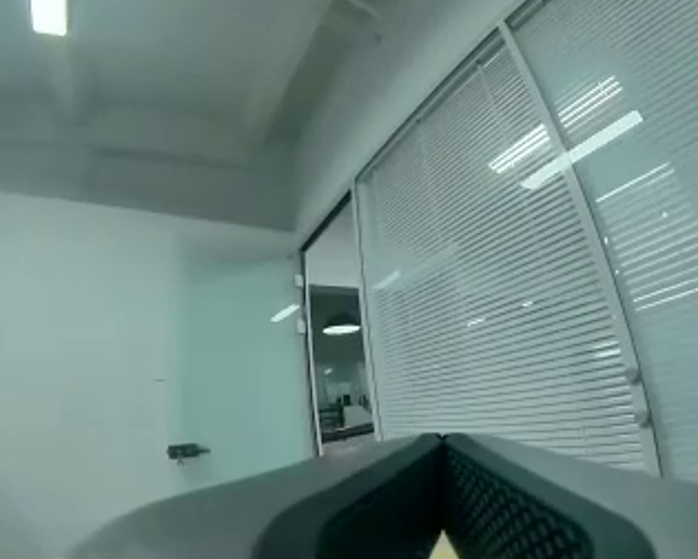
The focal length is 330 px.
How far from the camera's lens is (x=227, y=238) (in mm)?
2333

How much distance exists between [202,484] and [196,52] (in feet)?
8.798

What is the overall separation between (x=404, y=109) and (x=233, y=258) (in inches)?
59.77

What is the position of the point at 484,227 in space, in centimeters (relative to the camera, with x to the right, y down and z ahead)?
(42.3, -16.5, 98.0)

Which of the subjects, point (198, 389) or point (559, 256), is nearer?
point (559, 256)

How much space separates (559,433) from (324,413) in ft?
6.377

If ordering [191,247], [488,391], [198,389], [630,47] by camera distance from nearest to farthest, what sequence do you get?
[630,47]
[488,391]
[198,389]
[191,247]

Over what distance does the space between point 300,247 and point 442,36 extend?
1.673m

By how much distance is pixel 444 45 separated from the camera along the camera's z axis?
3.692ft

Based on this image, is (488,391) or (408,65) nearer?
(488,391)

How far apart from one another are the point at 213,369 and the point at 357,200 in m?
1.322

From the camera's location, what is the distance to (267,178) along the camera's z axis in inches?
104.78

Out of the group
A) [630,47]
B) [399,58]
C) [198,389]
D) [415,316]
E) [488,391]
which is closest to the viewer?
[630,47]

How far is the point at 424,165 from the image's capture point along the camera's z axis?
1.274 metres

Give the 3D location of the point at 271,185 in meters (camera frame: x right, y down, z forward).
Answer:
(-0.638, -0.746, 2.660)

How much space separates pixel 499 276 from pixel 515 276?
0.198 feet

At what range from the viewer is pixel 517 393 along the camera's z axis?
83.7 cm

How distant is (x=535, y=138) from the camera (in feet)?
2.624

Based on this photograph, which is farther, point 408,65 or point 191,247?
point 191,247

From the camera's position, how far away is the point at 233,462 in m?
1.873

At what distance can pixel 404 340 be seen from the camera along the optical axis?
131.7 cm

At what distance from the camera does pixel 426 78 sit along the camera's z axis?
1215 mm

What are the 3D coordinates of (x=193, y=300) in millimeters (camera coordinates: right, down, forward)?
(-982, 136, 2106)
